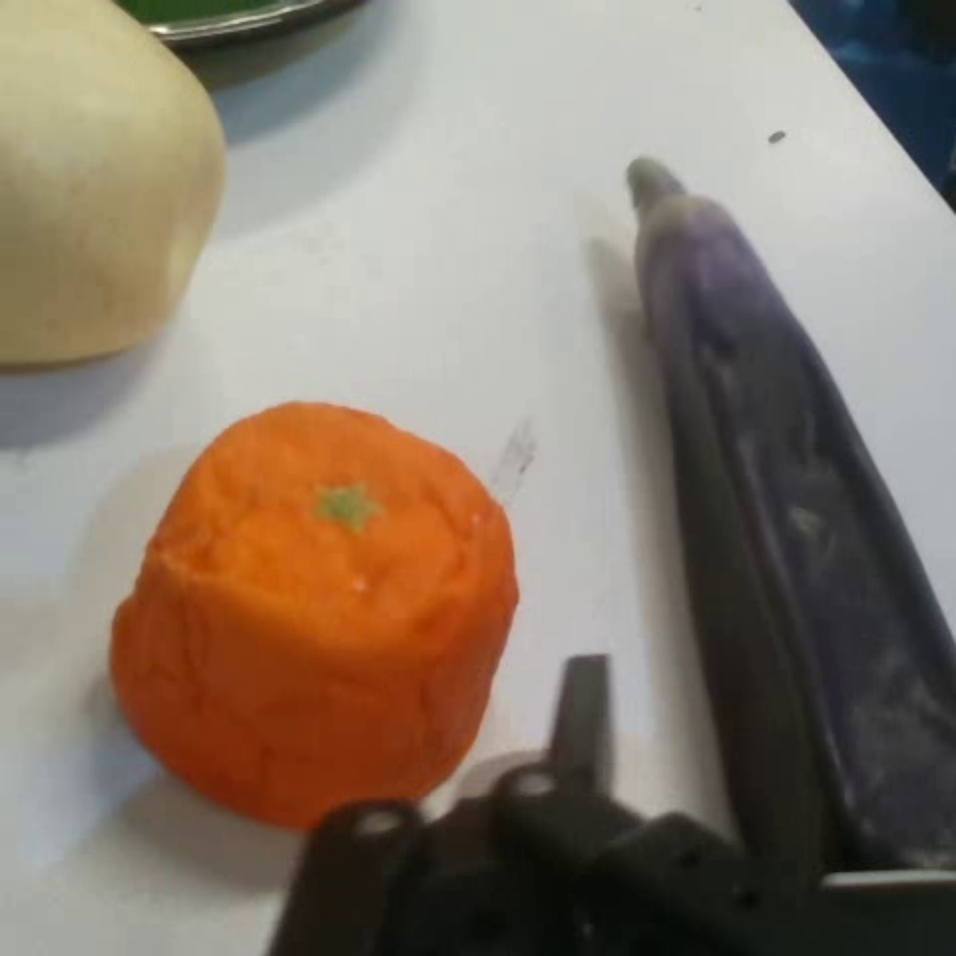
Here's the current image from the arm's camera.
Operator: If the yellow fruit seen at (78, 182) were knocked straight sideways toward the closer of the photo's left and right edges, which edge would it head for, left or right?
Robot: left
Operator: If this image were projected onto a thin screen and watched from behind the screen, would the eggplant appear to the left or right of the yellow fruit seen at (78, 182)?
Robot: left
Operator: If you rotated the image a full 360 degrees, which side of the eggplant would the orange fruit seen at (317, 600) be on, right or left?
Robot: left
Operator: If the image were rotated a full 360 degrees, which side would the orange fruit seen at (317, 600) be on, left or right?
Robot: left
